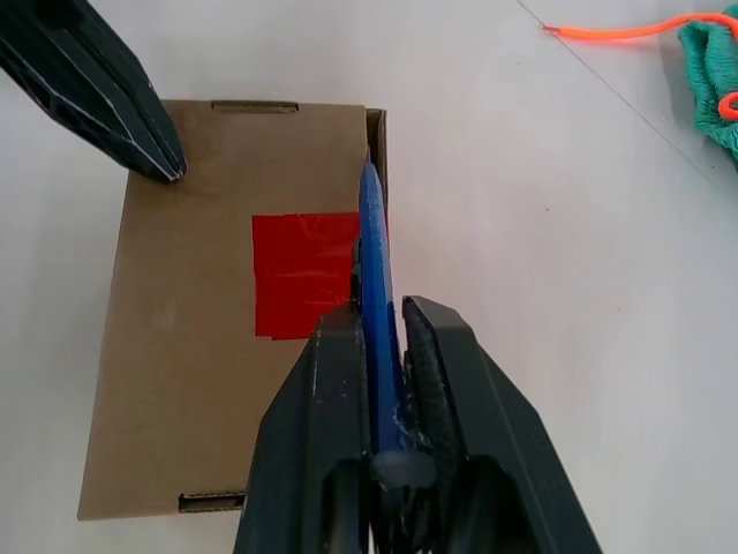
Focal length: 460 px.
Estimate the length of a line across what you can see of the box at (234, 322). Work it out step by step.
True size: about 12.9 cm
Endpoints: (206, 510), (269, 103)
Apparent size = sqrt((269 - 206)^2 + (510 - 103)^2) = 412 px
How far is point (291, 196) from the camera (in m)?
0.150
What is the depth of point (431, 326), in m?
0.075
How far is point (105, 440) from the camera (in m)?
0.116
